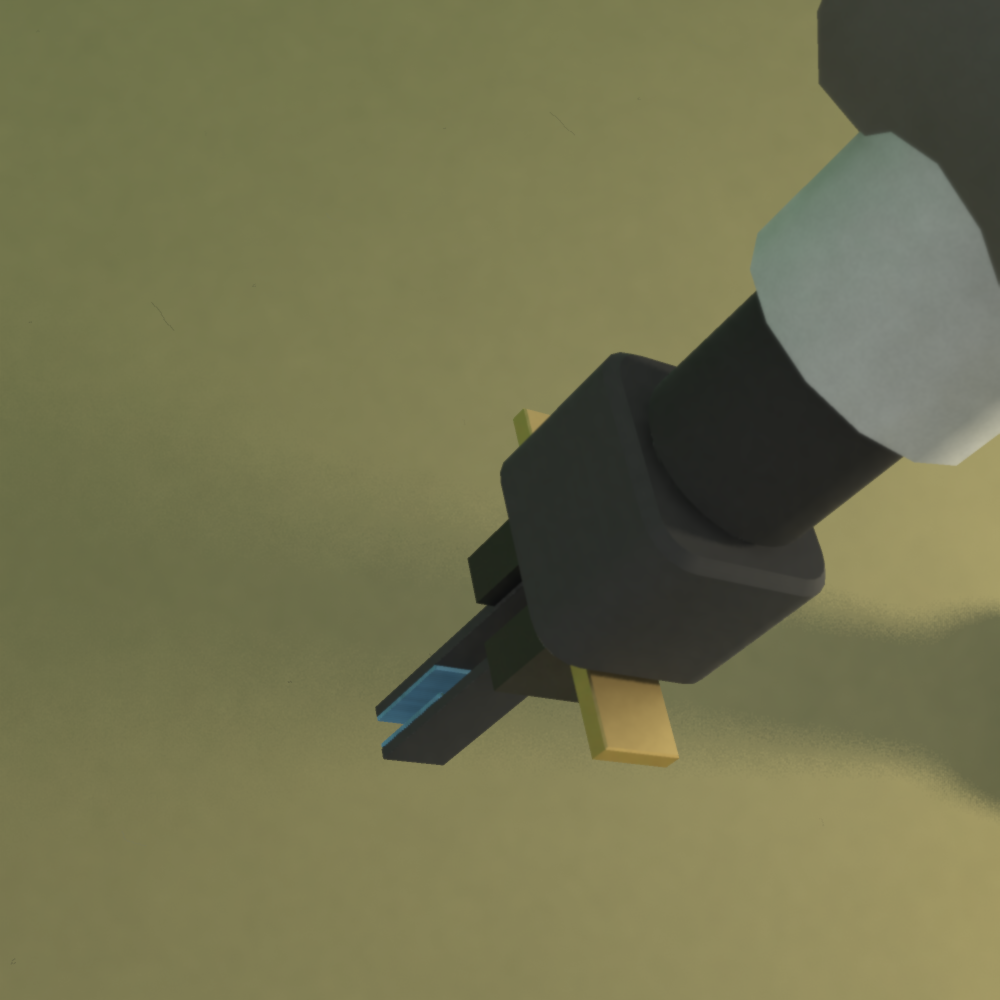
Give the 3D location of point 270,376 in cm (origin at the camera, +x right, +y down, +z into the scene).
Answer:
(-13.4, -7.2, 90.4)

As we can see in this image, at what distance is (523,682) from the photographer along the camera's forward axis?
1.228 ft

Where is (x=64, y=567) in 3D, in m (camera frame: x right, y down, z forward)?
(-0.233, 0.036, 0.825)

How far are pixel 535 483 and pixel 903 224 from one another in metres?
0.114

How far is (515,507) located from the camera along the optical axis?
36.2 cm

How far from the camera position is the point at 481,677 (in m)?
0.392

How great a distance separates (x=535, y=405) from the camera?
0.892m

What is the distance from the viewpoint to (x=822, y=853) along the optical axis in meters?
0.732

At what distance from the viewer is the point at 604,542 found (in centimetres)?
33.2

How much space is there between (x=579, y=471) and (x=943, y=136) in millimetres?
114

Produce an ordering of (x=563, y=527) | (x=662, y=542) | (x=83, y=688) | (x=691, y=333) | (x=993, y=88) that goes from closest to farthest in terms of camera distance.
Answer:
(x=993, y=88)
(x=662, y=542)
(x=563, y=527)
(x=83, y=688)
(x=691, y=333)

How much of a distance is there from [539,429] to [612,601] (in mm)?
51

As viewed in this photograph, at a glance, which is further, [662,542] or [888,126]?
[662,542]

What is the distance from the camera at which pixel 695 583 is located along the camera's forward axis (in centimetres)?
32.6

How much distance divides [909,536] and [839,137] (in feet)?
1.057

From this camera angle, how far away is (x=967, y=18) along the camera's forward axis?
253 millimetres

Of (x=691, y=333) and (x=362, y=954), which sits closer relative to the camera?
(x=362, y=954)

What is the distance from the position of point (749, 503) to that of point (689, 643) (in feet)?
0.142

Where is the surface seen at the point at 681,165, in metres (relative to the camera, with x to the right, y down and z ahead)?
(0.119, -0.219, 1.011)

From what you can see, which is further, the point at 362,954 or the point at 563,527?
the point at 362,954

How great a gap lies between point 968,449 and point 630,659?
9.1cm

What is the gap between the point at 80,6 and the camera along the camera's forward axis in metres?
1.106

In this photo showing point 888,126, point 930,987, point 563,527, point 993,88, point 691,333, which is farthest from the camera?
point 691,333
